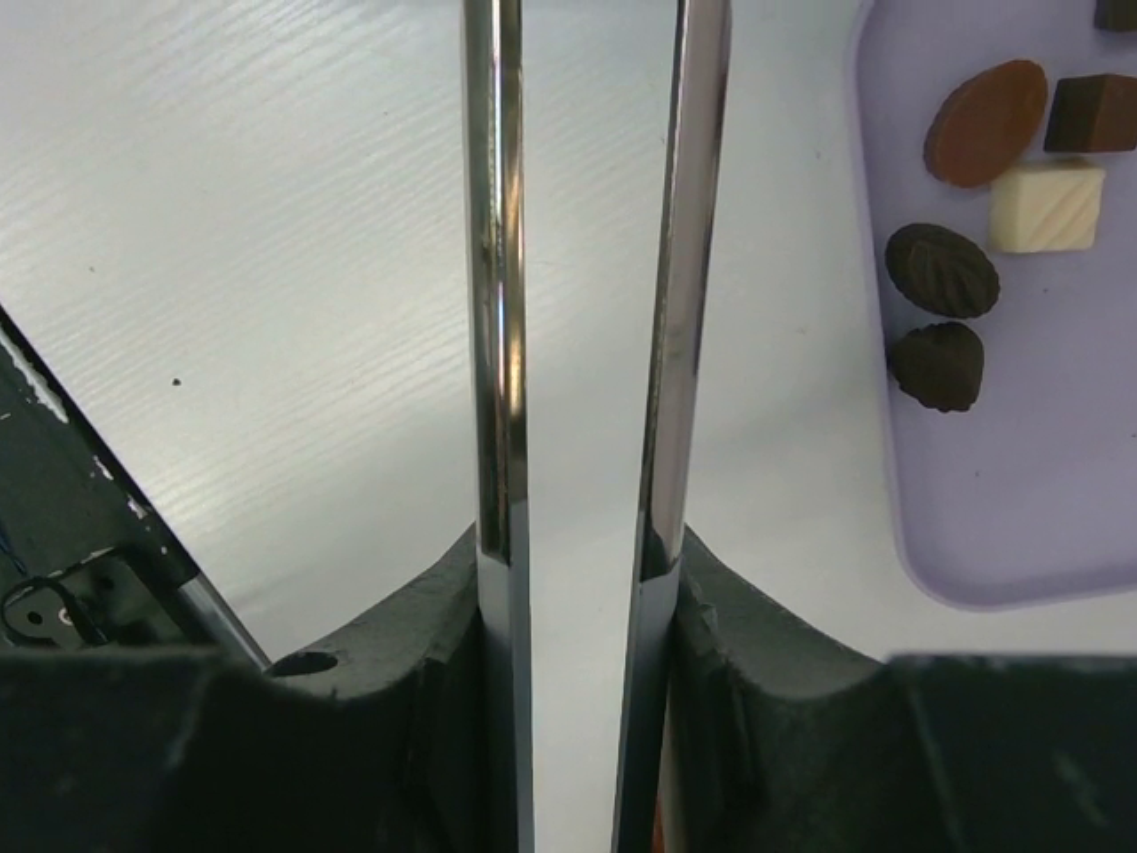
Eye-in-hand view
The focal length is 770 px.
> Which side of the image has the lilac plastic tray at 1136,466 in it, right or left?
Right
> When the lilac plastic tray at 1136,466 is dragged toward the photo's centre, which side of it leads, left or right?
Left
